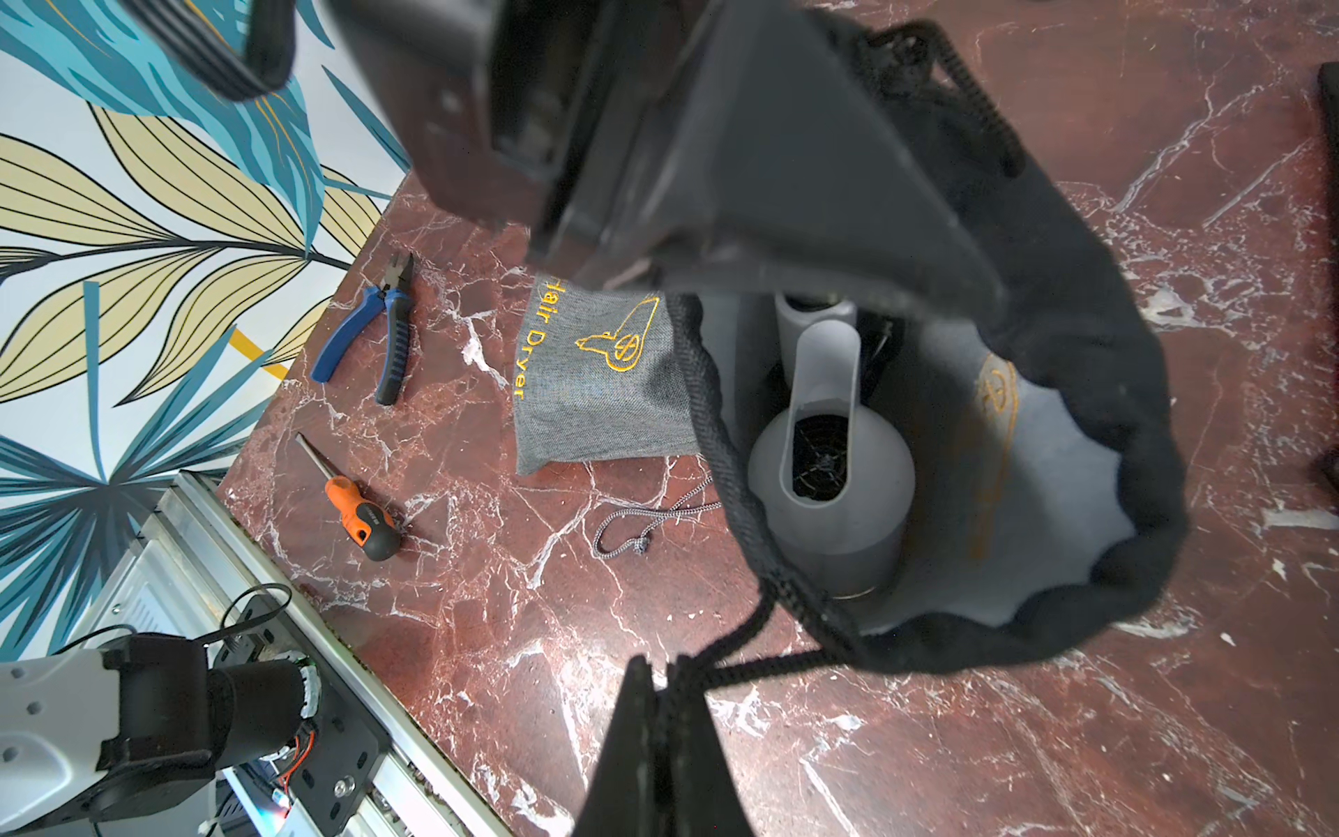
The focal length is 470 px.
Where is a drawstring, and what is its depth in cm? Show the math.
Position in the image: (676, 513)
Endpoints: (591, 546), (706, 503)
Size in the image = √((706 - 591)² + (546 - 503)²) = 123 px
True size ≈ 9.0 cm
Distance from the camera = focal length · true size / size in the image = 470 · 9.0 / 123 = 34.4 cm
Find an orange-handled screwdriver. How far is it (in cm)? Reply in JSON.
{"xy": [365, 518], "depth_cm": 38.7}
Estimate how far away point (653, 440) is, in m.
0.303
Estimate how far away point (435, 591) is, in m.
0.379
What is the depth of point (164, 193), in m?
0.440
